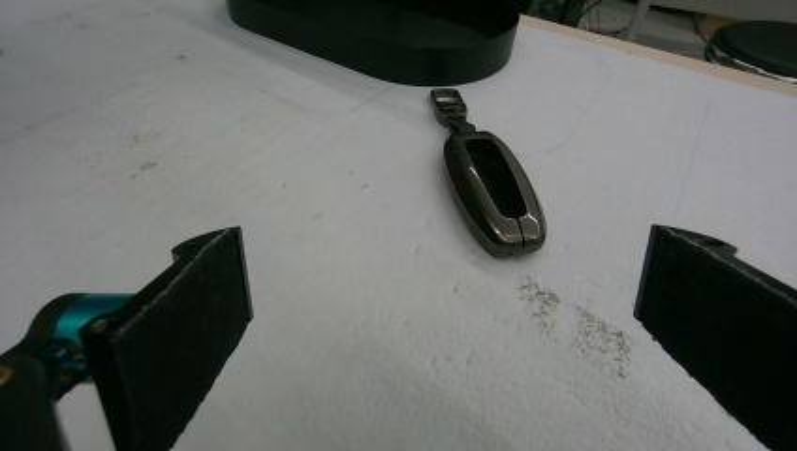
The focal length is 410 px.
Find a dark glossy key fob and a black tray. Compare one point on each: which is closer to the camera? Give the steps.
Dark glossy key fob: pixel (491, 185), depth ≈ 20.4 cm
Black tray: pixel (346, 32), depth ≈ 30.4 cm
Depths: 20.4 < 30.4
Answer: dark glossy key fob
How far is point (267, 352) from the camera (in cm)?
15.7
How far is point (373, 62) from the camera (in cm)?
30.6
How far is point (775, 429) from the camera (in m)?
0.063
